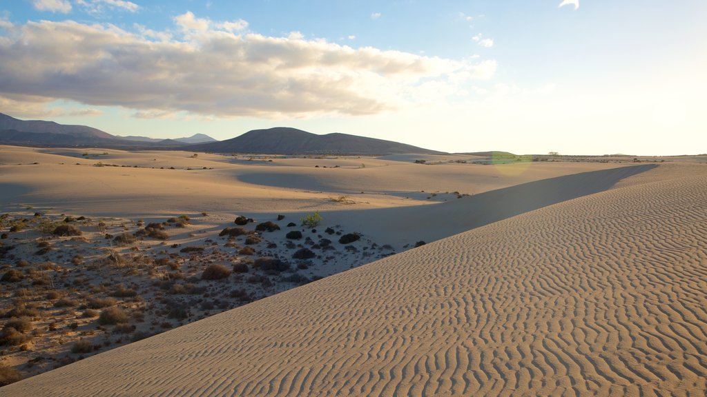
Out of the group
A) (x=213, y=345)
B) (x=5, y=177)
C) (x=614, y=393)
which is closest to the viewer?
(x=614, y=393)

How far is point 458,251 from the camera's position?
12.3 meters

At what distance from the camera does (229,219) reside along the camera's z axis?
22.6 metres

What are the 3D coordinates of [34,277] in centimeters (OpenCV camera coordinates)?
(-1045, 259, 1366)

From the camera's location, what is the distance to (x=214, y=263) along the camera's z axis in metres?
16.2

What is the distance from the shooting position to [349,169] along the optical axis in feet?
178

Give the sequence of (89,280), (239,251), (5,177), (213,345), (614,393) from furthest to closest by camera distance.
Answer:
(5,177), (239,251), (89,280), (213,345), (614,393)

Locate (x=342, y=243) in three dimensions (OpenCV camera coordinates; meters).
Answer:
(-0.55, 2.17, 20.06)

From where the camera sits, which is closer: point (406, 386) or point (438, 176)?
point (406, 386)

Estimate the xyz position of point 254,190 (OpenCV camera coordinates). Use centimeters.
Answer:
(-826, -66, 3478)

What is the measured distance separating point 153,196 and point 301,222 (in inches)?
432

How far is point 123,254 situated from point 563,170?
181 ft

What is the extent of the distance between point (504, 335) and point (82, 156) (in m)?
81.3

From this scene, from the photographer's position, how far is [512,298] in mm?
7316

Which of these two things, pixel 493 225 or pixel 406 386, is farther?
pixel 493 225

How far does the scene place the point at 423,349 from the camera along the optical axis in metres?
5.70

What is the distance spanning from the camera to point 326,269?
17.0m

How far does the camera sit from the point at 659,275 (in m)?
7.13

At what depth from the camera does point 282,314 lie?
884 cm

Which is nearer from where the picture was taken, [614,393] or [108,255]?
[614,393]

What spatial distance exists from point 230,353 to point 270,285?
8.02 metres

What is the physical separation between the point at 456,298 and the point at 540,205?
61.3 feet

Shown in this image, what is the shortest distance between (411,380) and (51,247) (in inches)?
648
